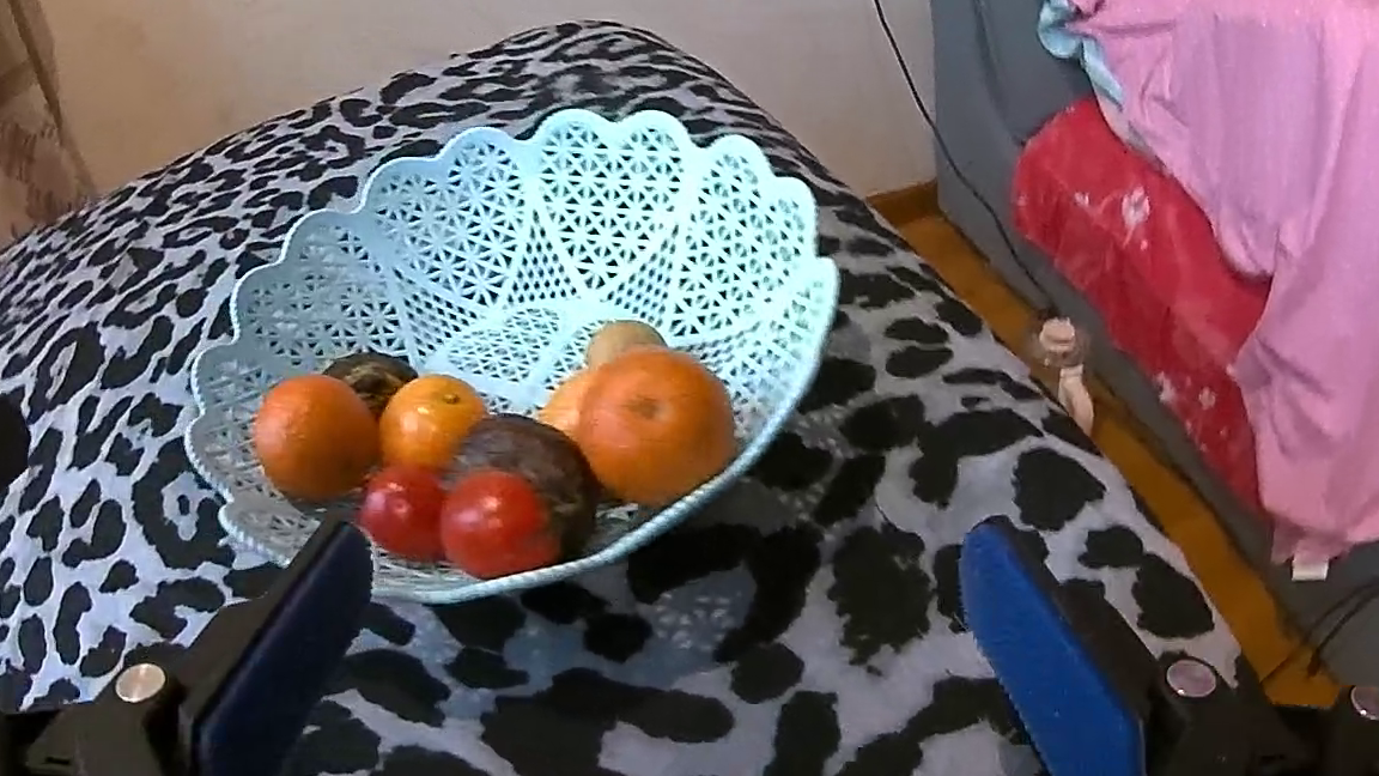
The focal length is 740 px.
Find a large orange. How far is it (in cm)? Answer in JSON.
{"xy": [656, 419], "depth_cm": 17.3}
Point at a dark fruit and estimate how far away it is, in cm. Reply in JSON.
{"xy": [523, 446], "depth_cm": 18.4}
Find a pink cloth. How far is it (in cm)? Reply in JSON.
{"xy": [1228, 7], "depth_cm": 68.4}
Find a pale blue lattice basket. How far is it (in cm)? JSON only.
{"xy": [477, 262], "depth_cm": 30.9}
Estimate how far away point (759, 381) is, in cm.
22.3
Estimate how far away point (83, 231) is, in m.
0.486
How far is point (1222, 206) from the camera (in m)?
0.749
